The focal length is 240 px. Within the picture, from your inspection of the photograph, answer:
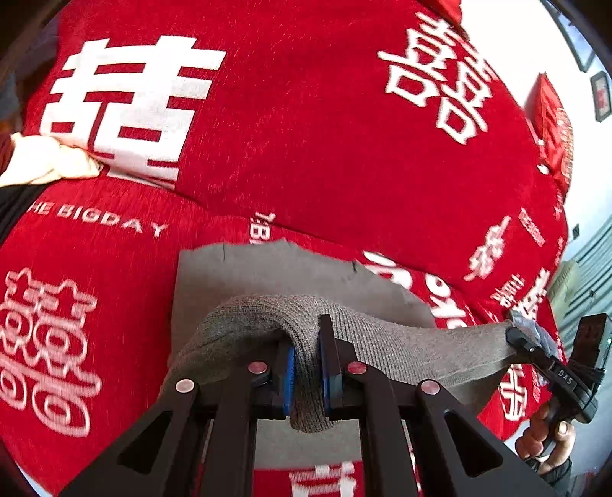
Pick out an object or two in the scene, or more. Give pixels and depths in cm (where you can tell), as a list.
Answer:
- red plush sofa cover (306,152): 32.0 cm
- grey sweater (245,272): 29.7 cm
- grey ribbed knit garment (387,345)

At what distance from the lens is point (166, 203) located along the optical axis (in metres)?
0.319

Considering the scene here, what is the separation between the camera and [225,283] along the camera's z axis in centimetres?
27.4

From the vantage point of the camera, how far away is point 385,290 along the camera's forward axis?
0.397 meters

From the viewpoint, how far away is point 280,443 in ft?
0.589

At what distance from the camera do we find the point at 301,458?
0.177 m

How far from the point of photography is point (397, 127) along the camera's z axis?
1.021 ft

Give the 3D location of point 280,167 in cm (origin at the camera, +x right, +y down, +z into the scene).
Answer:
(-4.1, -13.7, 33.1)

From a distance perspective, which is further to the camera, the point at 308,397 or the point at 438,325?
the point at 438,325

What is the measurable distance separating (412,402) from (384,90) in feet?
1.269

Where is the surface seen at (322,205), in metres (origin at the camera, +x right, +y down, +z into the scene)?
(0.023, -0.088, 0.375)

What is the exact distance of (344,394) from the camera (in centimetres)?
6.9

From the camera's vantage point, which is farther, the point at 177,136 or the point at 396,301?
the point at 396,301

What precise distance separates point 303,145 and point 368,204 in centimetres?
14.5

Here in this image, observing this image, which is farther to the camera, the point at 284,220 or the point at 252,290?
the point at 284,220

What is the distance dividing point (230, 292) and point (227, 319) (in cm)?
17.2

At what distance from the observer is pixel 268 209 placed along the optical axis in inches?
15.00

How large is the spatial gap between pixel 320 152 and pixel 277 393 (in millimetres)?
325
